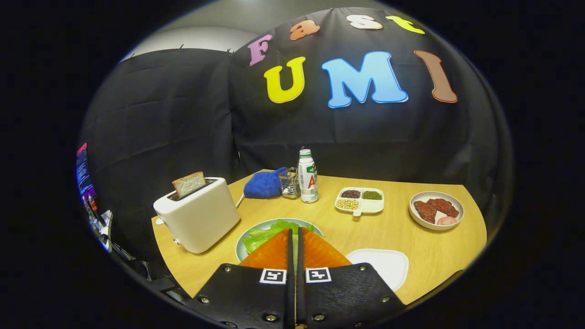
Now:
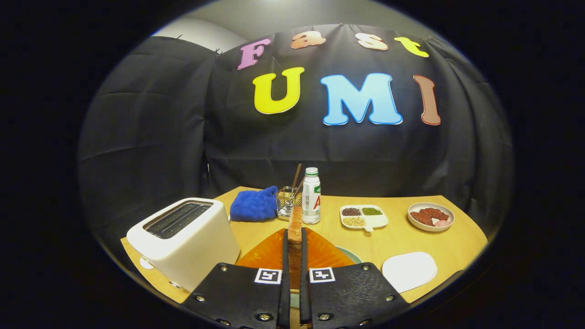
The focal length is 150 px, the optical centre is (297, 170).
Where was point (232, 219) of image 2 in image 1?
[245, 196]
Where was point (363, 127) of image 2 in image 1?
[367, 107]
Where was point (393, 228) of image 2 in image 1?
[387, 217]
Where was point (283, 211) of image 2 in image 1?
[287, 189]
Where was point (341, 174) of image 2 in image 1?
[349, 156]
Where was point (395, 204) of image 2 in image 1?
[403, 190]
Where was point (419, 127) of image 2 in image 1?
[431, 104]
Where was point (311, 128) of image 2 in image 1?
[318, 112]
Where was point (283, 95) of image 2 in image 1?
[291, 84]
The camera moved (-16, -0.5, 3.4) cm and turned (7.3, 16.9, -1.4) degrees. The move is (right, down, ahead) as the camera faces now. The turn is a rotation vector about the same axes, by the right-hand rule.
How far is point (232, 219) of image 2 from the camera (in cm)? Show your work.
Match in image 1: (245, 196)
Lens distortion: too large to triangulate
Depth ≈ 44.1 cm
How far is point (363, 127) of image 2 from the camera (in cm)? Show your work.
Match in image 1: (367, 107)
Lens distortion: too large to triangulate
Depth ≈ 58.1 cm
